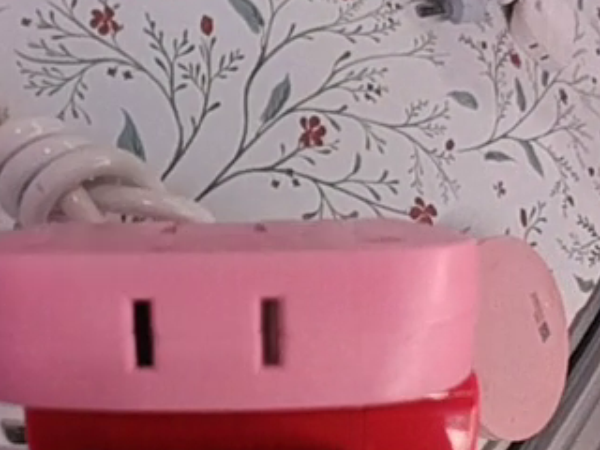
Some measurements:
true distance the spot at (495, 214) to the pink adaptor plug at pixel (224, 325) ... 0.314 metres
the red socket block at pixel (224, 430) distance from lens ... 0.072 metres
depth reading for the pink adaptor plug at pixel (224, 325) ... 0.061 metres
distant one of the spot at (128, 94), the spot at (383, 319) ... The spot at (128, 94)
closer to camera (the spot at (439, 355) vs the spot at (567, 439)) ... The spot at (439, 355)
